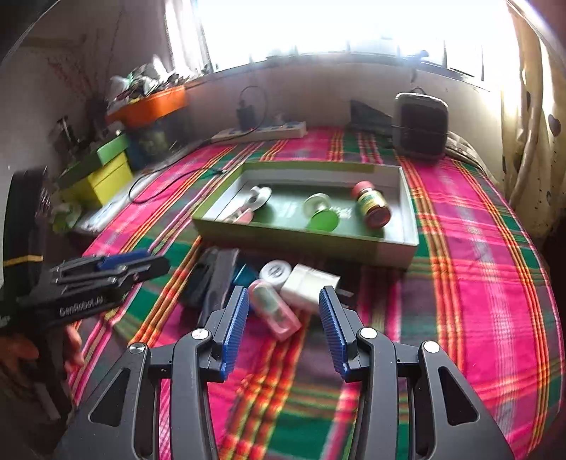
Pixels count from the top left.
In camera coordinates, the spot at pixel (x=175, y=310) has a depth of 19.0cm.
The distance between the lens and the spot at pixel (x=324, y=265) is 20.8cm.
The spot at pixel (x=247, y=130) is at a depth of 53.5cm.
